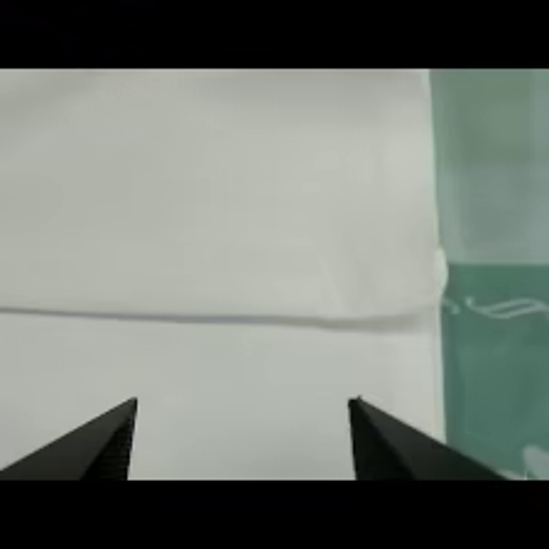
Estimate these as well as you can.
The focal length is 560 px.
Tell me by how much point 405,388 is farther from the camera than point 486,310. Use centimeters.
3.7 cm
Looking at this photo, would you say point 28,226 is nearer to the camera than point 241,162? Return a boolean.
False
Estimate the distance from the camera to point 341,131. Use centimeters.
23.4 cm
